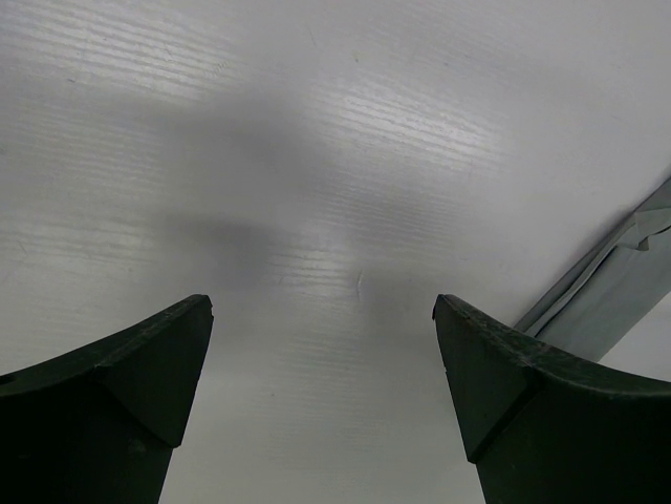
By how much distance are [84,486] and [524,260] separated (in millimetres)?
242

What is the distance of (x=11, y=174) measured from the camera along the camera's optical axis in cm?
16.4

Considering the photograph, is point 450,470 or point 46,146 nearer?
point 46,146

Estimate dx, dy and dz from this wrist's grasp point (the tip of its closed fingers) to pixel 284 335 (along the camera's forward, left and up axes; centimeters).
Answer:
(7.3, 2.3, -2.6)

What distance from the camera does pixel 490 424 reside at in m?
0.10

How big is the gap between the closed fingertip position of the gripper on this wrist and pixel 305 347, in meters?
0.09

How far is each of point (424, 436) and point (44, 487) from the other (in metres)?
0.25

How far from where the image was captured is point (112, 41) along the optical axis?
0.522 ft

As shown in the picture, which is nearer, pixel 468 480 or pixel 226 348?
pixel 226 348

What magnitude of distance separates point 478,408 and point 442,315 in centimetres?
4.0

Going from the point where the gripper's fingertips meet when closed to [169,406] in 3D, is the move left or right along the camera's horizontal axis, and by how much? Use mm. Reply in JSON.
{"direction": "left", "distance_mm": 41}

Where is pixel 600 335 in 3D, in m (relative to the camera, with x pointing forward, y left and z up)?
(0.291, -0.187, -0.055)

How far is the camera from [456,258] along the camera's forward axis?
23.7cm

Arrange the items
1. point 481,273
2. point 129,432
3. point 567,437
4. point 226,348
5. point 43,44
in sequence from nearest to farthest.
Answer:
point 567,437 → point 129,432 → point 43,44 → point 226,348 → point 481,273

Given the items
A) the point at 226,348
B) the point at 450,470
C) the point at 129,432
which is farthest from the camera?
the point at 450,470

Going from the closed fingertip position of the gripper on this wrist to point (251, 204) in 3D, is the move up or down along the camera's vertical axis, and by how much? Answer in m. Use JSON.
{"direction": "up", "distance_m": 0.042}

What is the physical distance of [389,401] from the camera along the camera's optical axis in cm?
25.8

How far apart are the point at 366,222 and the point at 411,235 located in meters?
0.03

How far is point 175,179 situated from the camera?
0.18 metres

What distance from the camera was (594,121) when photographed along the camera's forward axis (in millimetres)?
232

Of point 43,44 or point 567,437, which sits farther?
point 43,44

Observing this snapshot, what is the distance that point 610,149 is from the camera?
0.792 ft

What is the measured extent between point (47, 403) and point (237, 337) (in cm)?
15.0

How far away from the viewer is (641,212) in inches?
9.99

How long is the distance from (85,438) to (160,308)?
130 mm

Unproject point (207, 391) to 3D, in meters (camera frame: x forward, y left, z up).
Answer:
(0.220, 0.071, -0.072)

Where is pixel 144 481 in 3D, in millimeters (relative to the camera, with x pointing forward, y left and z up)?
(98, 47, -54)
